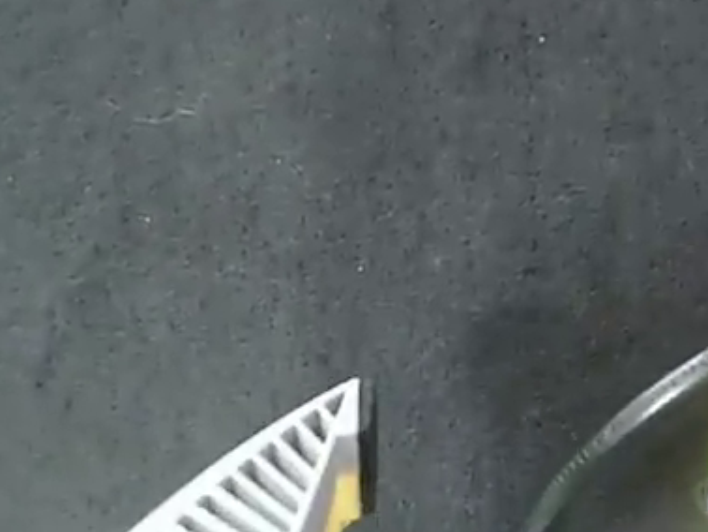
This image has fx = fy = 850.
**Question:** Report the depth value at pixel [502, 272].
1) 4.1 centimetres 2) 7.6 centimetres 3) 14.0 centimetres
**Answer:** 3

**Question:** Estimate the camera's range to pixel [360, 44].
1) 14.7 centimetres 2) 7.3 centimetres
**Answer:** 1

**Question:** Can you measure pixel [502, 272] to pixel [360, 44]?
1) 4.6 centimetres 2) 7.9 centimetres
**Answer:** 1

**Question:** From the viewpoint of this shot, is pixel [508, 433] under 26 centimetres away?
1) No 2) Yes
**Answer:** 2

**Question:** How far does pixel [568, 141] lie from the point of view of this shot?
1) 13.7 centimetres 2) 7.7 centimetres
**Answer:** 1

